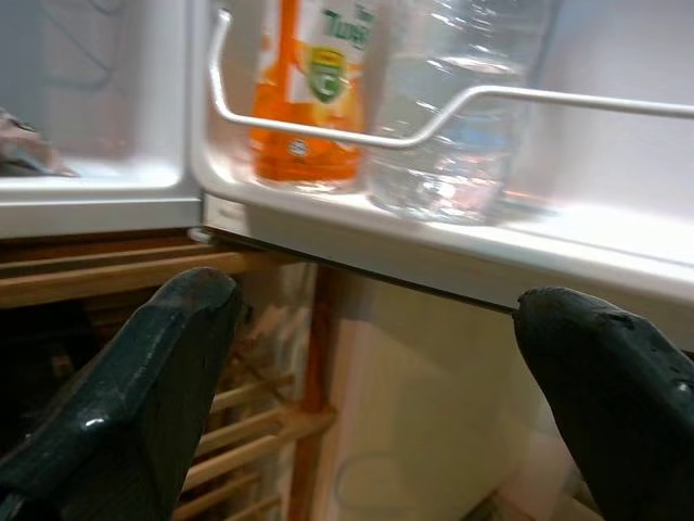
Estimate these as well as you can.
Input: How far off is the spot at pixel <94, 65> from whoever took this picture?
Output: 43.3 centimetres.
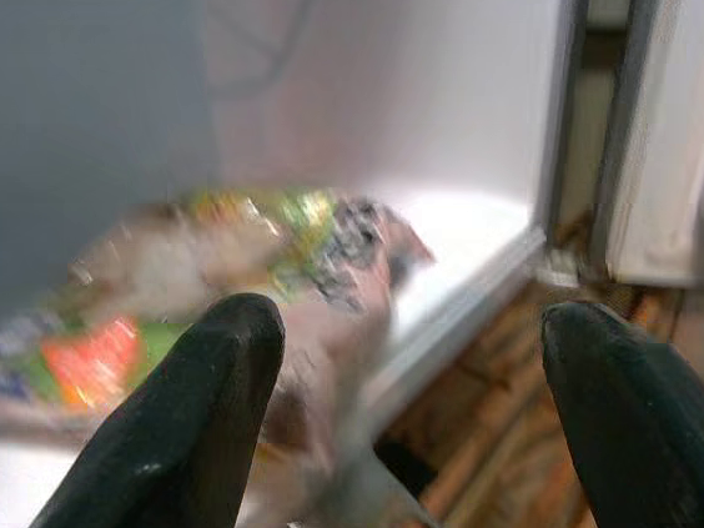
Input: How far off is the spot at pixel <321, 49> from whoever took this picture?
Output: 31.5 centimetres.
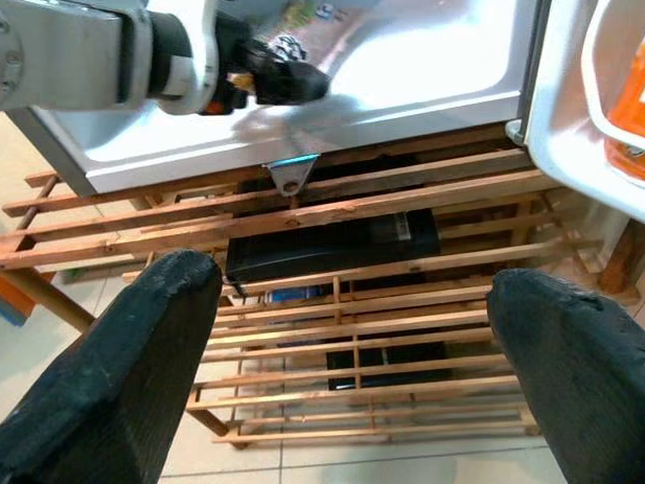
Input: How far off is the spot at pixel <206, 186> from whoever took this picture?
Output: 38.5 centimetres.
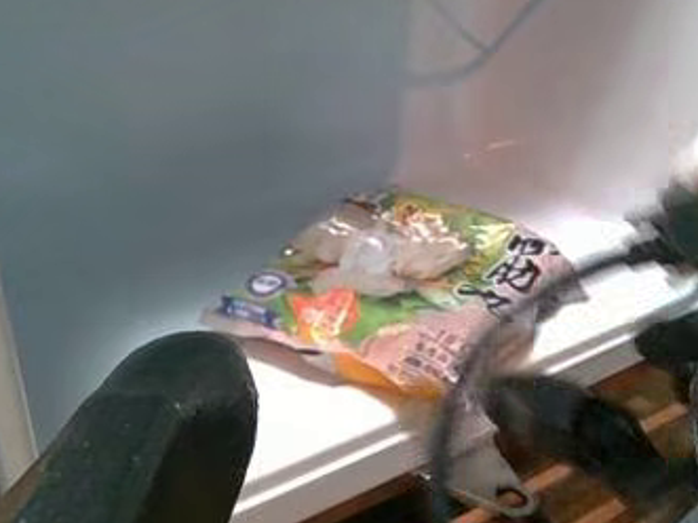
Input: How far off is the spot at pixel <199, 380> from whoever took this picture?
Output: 8.6 centimetres.
